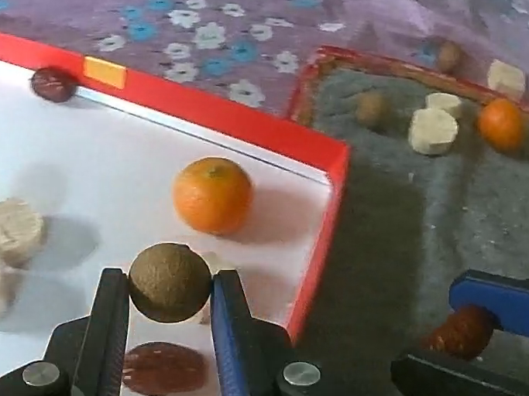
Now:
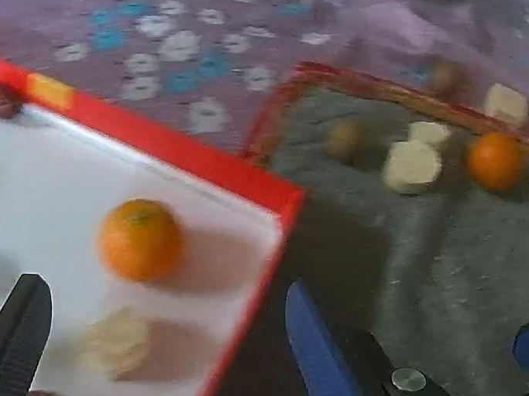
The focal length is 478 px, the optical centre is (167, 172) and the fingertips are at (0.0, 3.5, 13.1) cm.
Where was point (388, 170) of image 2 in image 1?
[412, 135]
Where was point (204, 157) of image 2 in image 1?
[257, 123]
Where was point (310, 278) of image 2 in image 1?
[357, 229]
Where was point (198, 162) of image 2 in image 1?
[252, 129]
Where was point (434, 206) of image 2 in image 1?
[455, 164]
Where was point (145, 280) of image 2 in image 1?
[220, 232]
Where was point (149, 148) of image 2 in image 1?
[204, 119]
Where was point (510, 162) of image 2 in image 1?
[515, 126]
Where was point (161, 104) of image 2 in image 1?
[202, 86]
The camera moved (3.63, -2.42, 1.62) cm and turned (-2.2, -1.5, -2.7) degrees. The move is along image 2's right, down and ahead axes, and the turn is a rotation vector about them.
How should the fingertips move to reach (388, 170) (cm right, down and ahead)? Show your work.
Same point in image 1: (412, 135)
Lens distortion: too large to triangulate
Depth by eye ≈ 23.7 cm
Right of the camera ≈ 11.9 cm
Down from the camera ≈ -0.1 cm
From the fingertips = (right, down, depth) − fingertips = (11.9, -0.1, 23.7) − (0.0, 3.5, 13.1) = (11.9, -3.6, 10.6) cm
Is that point where the fingertips would close? no
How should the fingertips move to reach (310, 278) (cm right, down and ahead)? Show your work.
Same point in image 1: (357, 229)
Lens distortion: too large to triangulate
Depth by eye ≈ 20.4 cm
Right of the camera ≈ 6.5 cm
Down from the camera ≈ 4.8 cm
From the fingertips = (right, down, depth) − fingertips = (6.5, 4.8, 20.4) − (0.0, 3.5, 13.1) = (6.5, 1.3, 7.3) cm
Is that point where the fingertips would close? no
